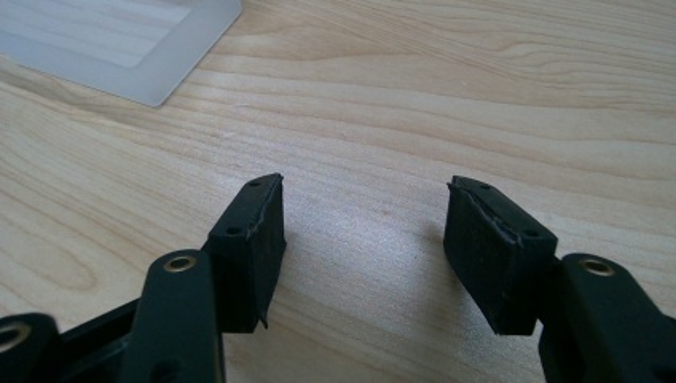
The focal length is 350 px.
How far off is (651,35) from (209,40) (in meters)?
0.202

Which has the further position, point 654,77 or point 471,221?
point 654,77

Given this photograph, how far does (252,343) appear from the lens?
93 mm

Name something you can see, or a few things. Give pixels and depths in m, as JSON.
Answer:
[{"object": "box", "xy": [160, 55], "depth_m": 0.149}]

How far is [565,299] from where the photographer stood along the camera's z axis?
62 millimetres

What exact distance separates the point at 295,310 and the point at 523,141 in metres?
0.101

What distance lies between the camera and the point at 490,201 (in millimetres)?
79

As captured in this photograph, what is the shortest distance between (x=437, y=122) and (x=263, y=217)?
0.086 meters

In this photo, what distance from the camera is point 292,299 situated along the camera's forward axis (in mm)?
99

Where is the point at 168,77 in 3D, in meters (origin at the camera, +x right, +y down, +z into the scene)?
(-0.070, -0.047, 0.143)

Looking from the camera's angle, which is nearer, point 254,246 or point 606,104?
point 254,246

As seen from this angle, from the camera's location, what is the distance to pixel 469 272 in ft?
0.270

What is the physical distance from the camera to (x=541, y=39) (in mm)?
158

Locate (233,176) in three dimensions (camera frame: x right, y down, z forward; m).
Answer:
(-0.036, -0.005, 0.120)

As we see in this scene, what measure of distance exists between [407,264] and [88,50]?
0.530ft

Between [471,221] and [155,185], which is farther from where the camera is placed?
[155,185]

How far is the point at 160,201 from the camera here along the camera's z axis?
4.51 inches

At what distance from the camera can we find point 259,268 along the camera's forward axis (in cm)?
7.0
